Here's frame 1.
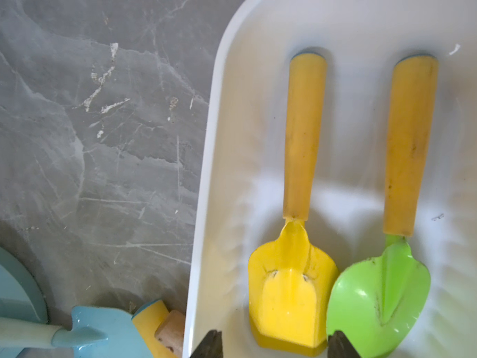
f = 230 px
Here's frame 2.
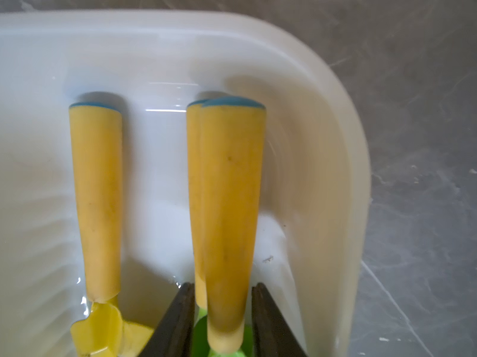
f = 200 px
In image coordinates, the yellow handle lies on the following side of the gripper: left.
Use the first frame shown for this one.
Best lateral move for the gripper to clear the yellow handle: left.
